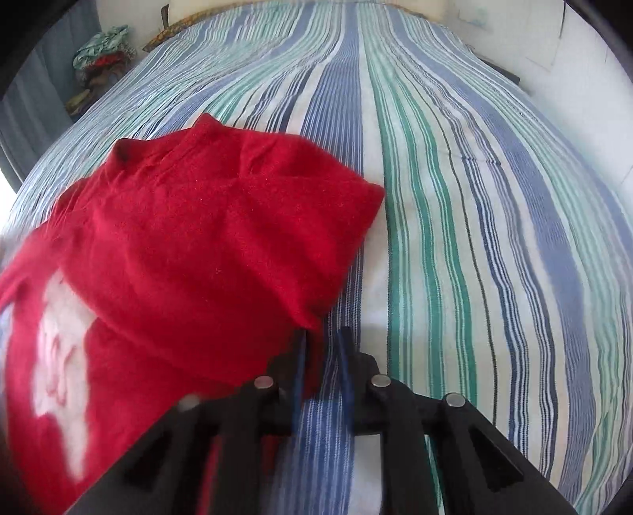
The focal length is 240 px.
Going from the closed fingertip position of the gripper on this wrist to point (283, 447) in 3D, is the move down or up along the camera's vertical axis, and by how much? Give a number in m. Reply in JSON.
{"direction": "down", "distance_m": 0.036}

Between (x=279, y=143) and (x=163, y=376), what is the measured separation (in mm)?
158

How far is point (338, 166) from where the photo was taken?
14.8cm

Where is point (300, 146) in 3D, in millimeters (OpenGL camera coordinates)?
(-12, 85, -148)

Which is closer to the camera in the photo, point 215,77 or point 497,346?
point 497,346

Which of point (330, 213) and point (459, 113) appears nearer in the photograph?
point (330, 213)

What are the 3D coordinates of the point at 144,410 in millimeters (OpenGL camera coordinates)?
(-84, -66, -82)

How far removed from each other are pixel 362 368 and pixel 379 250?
0.067 metres

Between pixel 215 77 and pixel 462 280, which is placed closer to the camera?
pixel 462 280

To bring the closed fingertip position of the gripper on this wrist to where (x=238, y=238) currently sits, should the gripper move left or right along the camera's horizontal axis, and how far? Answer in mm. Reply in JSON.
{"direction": "left", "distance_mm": 41}

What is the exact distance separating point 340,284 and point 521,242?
0.140m

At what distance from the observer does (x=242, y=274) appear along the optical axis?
0.367 ft

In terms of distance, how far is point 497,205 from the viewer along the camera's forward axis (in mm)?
143

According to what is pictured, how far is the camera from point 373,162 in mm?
155

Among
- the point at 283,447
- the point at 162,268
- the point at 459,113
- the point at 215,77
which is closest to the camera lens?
the point at 283,447

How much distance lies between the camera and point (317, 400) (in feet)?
0.305

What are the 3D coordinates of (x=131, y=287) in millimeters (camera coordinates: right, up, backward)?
(-107, -8, -110)

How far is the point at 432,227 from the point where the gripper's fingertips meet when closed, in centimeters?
9.3

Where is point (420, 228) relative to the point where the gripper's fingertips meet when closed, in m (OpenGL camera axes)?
(0.058, 0.063, -0.003)

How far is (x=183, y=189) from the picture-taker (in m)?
0.138

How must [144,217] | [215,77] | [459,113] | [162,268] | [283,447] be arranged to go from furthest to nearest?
[215,77]
[459,113]
[144,217]
[162,268]
[283,447]

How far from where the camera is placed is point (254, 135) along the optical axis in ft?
0.539

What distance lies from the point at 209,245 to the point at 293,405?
0.295 feet

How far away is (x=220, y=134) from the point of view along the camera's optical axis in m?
0.169

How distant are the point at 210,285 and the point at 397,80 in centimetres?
34.3

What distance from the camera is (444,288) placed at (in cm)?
11.6
